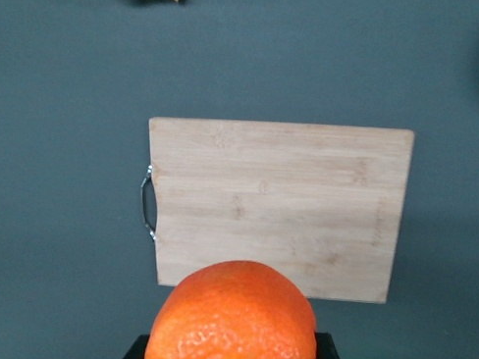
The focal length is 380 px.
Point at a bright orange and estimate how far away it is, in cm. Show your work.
Position in the image: (235, 326)
Endpoints: (144, 357), (315, 357)
Size in the image = 315 - 144 = 171 px
Physical size ≈ 6.0 cm
Distance = focal length · physical size / size in the image = 380 · 6.0 / 171 = 13.3 cm
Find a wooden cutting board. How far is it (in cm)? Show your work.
Position in the image: (302, 199)
Endpoints: (156, 201), (400, 216)
Size in the image = √((400 - 156)² + (216 - 201)²) = 244 px
Physical size ≈ 32.5 cm
Distance = focal length · physical size / size in the image = 380 · 32.5 / 244 = 50.6 cm
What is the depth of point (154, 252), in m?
0.55
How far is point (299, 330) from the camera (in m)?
0.13
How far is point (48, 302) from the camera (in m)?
0.60
